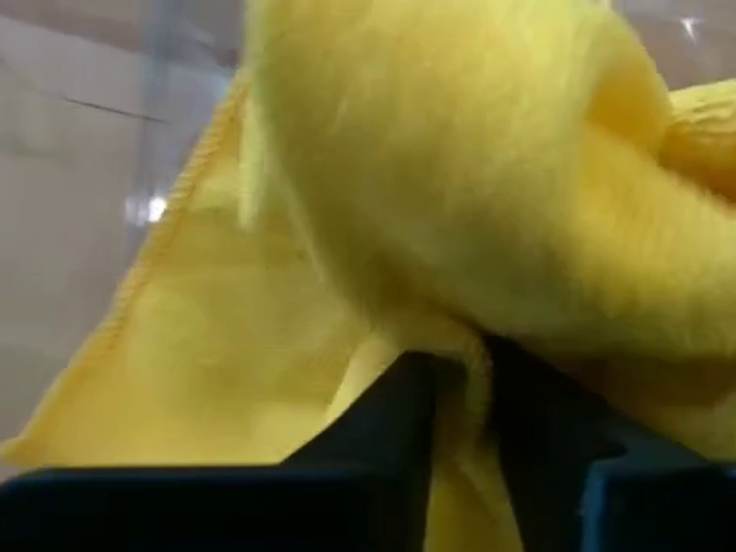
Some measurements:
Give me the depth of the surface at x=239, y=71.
13.2 cm
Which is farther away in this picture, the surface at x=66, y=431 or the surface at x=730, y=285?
the surface at x=66, y=431
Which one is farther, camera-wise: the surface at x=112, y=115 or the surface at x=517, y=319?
the surface at x=112, y=115
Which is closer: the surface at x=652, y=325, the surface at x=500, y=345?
the surface at x=652, y=325
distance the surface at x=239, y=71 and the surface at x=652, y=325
11.5 cm
